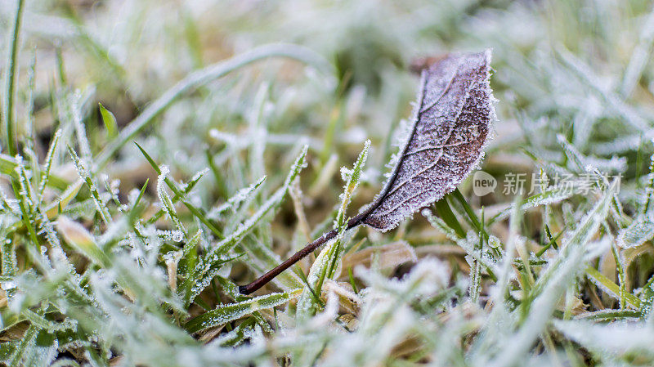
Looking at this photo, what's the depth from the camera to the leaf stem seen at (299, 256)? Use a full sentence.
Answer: Along the camera's viewing axis, the leaf stem seen at (299, 256) is 4.9in out.
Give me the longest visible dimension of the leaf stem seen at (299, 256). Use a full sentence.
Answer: The actual length of the leaf stem seen at (299, 256) is close to 1.3in.
